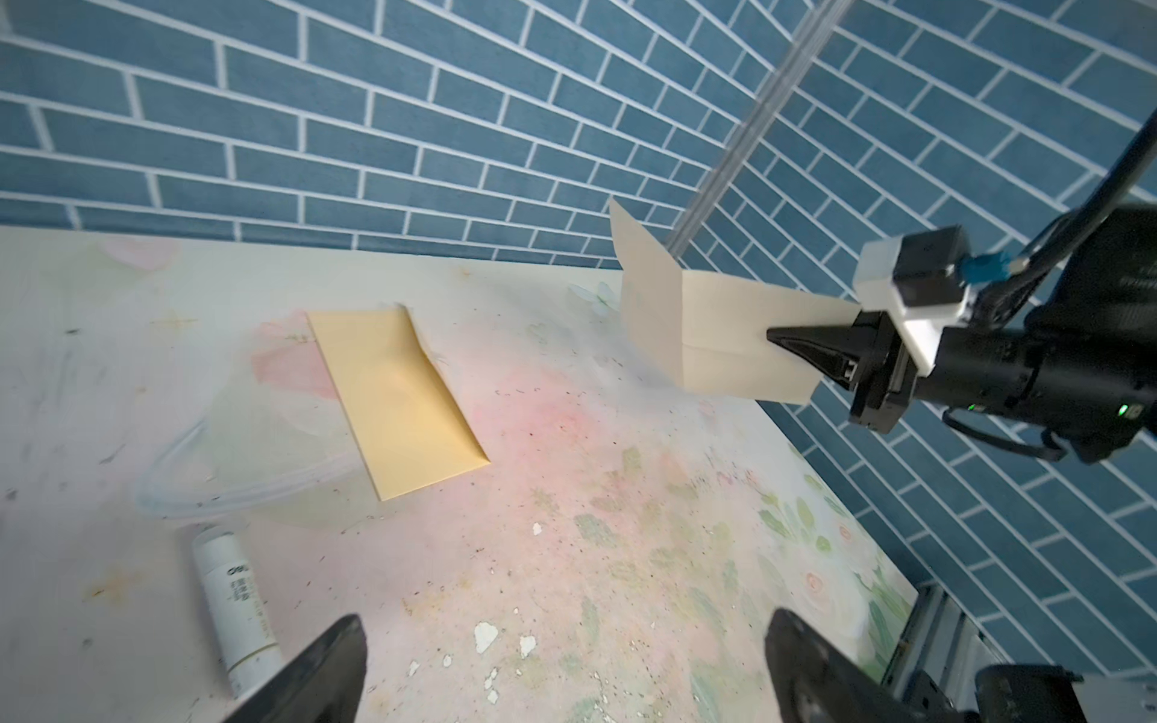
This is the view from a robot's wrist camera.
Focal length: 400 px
Q: Which side of the yellow envelope @ (419, 445), right or left as the camera sees it, would you poke so that it slides farther from the pale-yellow paper envelope @ (696, 317)?
A: right
Q: If a divider were set up midway between the pale-yellow paper envelope @ (696, 317) and the yellow envelope @ (419, 445), which compartment would the yellow envelope @ (419, 445) end up in, from the camera's view: left or right?
A: left
Q: If a level laser beam moves downward across the image from its top, which of the yellow envelope @ (419, 445) or the pale-yellow paper envelope @ (696, 317) does it cross first?
A: the pale-yellow paper envelope
